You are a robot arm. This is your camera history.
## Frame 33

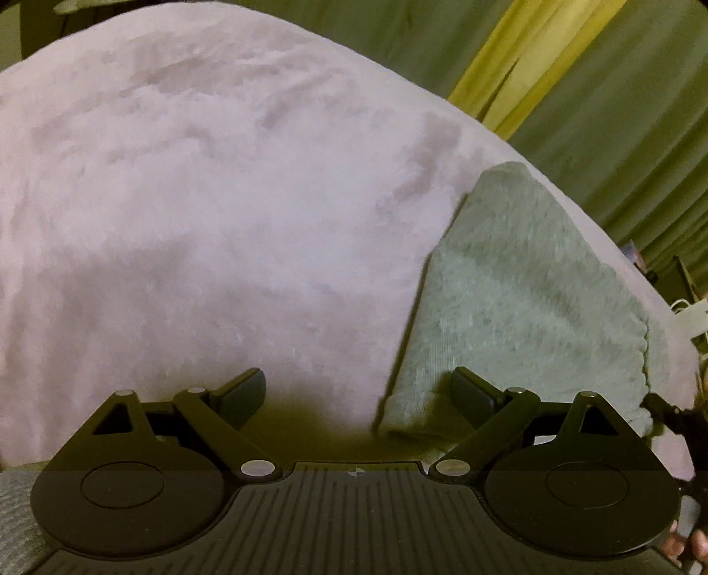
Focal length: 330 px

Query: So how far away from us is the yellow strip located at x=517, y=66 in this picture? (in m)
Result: 0.786 meters.
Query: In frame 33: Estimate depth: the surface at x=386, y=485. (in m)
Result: 0.057 meters.
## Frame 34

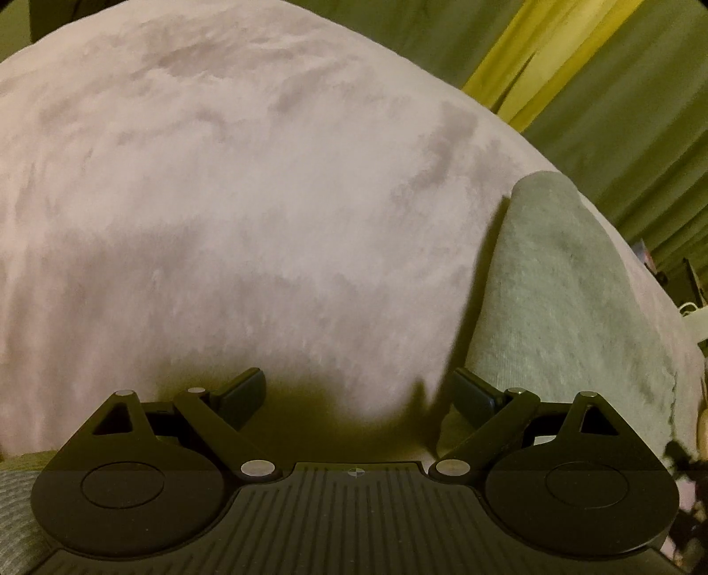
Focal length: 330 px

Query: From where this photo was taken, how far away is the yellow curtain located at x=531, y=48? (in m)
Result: 0.716 meters.
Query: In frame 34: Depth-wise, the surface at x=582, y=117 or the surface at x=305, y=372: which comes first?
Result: The surface at x=305, y=372.
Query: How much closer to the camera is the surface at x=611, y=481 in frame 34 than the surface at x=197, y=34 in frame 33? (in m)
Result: 0.232 meters.
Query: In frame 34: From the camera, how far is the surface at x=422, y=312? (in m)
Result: 0.202 meters.
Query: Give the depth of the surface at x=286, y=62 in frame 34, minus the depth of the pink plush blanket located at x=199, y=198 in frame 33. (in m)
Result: 0.082 meters.
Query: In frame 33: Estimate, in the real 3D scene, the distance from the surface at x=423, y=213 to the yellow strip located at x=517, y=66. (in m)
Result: 0.961 meters.
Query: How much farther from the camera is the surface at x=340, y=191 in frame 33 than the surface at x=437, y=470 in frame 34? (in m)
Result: 0.186 meters.
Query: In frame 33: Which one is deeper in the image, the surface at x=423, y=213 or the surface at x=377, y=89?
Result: The surface at x=377, y=89.
